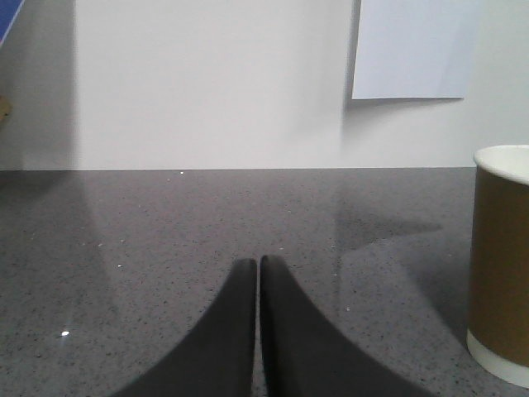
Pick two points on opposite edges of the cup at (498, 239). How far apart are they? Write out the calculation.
Actual size ≈ 14.4 cm
Edges: (498, 146), (498, 376)
Size in the image = 376 − 146 = 230 px
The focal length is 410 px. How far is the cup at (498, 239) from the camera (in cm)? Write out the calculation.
Distance = focal length × actual size / size in the image = 410 × 14.4 / 230 = 25.7 cm
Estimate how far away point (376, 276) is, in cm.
35.7
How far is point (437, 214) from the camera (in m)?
0.489
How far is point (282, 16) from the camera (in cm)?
59.4
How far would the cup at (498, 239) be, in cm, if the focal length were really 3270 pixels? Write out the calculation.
Distance = focal length × actual size / size in the image = 3270 × 14.4 / 230 = 204.7 cm
